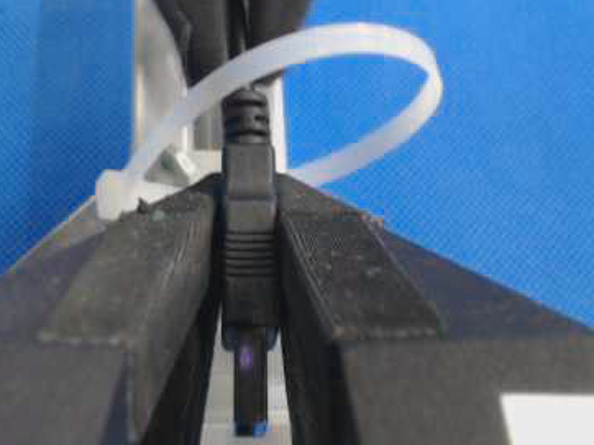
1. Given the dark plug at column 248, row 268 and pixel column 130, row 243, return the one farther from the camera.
dark plug at column 248, row 268
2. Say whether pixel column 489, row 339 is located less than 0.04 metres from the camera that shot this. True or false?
False.
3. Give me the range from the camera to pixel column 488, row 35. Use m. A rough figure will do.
0.25
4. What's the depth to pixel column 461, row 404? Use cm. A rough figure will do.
7
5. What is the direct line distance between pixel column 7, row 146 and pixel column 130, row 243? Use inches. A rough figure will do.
5
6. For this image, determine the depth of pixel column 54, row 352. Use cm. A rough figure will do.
7
